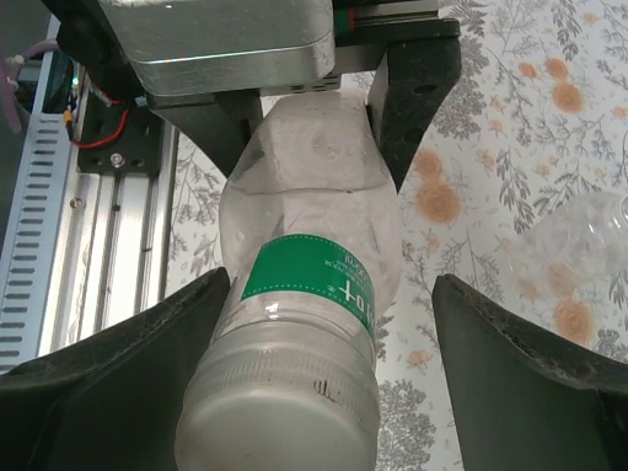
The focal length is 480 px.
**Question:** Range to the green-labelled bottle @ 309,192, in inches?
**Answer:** 5.8 in.

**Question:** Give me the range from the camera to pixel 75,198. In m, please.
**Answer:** 0.431 m.

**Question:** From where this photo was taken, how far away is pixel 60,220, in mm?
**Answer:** 428 mm.

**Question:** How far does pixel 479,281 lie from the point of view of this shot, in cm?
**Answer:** 45.6 cm.

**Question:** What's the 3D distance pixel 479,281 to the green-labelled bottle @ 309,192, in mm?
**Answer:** 353 mm.

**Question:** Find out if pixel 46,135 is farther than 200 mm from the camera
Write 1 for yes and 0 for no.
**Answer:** 1

